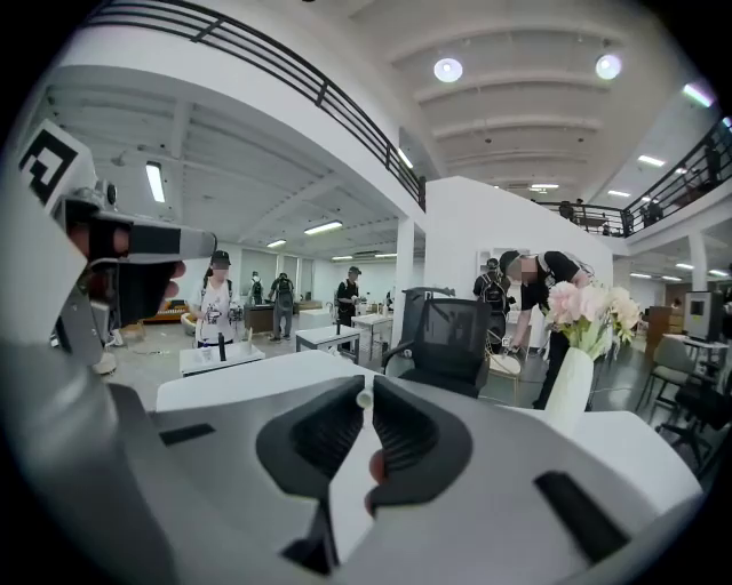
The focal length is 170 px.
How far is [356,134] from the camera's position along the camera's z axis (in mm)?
2036

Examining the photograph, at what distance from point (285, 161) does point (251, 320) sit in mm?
3828

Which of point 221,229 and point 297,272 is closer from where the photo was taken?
point 221,229

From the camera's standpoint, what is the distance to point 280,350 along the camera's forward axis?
3644 millimetres

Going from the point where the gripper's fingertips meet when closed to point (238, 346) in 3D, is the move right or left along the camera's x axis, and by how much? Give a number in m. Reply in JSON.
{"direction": "left", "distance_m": 1.168}

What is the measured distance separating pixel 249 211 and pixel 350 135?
308.2 cm

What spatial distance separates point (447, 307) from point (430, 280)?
289.8 cm

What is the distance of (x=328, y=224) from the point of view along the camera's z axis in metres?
3.586

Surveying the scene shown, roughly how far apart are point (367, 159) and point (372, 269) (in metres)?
6.159

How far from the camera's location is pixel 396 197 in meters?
2.734

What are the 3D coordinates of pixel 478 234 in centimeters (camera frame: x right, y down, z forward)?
(234.1, -120.1, 321.5)

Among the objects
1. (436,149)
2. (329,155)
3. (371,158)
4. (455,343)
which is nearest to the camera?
(455,343)

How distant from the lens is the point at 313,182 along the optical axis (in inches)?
97.95

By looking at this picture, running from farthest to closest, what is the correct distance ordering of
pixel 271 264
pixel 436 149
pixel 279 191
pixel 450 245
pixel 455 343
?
pixel 271 264 → pixel 436 149 → pixel 450 245 → pixel 279 191 → pixel 455 343

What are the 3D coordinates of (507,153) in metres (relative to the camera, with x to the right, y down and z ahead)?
(5.367, -5.327, 4.509)

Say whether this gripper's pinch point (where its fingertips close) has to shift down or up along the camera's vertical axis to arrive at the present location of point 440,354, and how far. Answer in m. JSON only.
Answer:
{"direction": "down", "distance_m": 0.383}

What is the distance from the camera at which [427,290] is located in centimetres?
255.1

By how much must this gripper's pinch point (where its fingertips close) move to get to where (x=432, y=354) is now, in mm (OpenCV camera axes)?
(460, 393, 1026)

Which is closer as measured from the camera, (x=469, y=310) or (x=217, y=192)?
(x=469, y=310)

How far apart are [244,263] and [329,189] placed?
5726 mm

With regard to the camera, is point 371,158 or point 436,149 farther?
point 436,149

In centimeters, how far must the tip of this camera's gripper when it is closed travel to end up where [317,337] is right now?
192.0

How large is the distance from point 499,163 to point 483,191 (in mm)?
4726

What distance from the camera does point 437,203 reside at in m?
3.793

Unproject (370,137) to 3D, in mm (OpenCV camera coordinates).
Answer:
(29, -2540, 2303)

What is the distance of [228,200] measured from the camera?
109.55 inches

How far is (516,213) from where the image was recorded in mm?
2747
